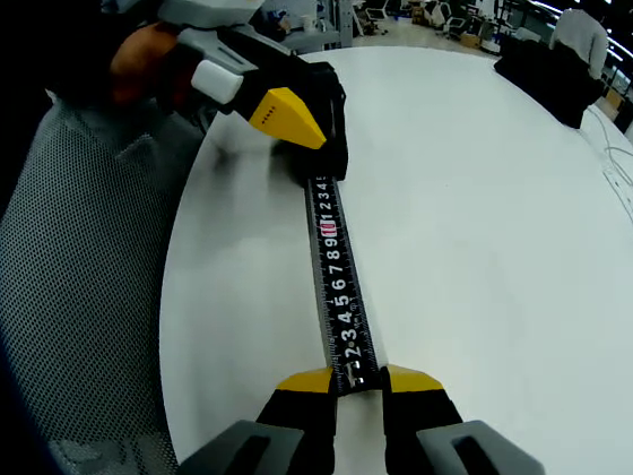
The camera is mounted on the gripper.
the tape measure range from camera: 12 cm
